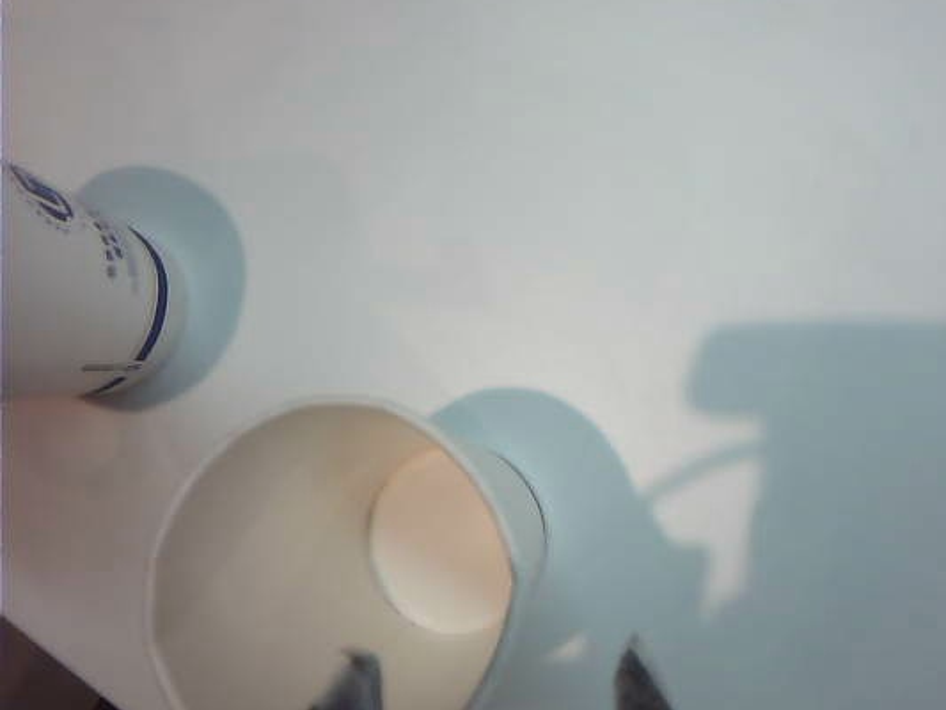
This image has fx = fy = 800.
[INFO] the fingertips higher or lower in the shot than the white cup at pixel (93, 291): lower
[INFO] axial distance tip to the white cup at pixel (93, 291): 11.5 centimeters
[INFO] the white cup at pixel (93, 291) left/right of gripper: left
